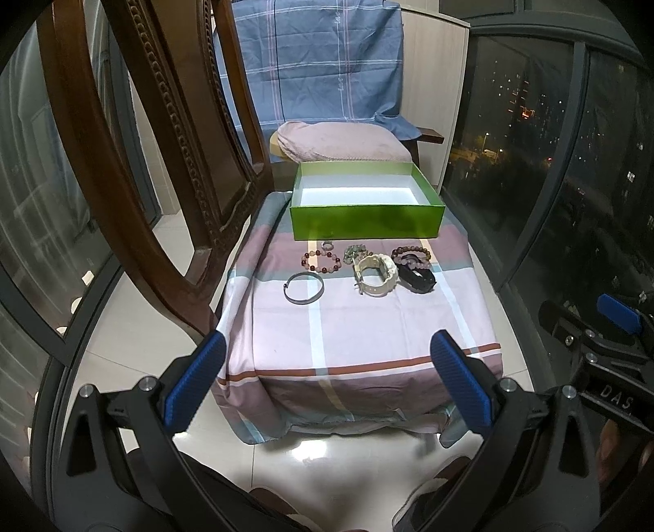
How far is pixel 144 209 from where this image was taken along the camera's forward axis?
1.079m

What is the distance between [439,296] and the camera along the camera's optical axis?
35.5 cm

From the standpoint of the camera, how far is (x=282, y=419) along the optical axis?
36.7 cm

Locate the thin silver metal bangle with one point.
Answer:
(304, 288)

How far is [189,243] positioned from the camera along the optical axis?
3.608 feet

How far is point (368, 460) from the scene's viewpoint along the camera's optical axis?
0.484 meters

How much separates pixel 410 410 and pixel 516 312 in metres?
0.740

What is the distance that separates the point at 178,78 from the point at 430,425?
756 mm

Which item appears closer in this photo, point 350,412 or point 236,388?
point 236,388

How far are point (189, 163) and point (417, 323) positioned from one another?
0.357 metres

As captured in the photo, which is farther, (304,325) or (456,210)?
(456,210)

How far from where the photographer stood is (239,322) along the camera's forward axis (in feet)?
1.028

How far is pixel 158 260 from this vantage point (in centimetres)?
19.5

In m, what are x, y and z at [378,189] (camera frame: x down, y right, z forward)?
(-0.171, 0.125, 0.586)

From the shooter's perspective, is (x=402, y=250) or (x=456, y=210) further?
(x=456, y=210)

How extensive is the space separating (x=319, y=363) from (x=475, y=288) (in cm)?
27.4

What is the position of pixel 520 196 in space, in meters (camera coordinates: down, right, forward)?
(-0.255, 0.773, 0.757)

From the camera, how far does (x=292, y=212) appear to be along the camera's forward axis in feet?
1.355
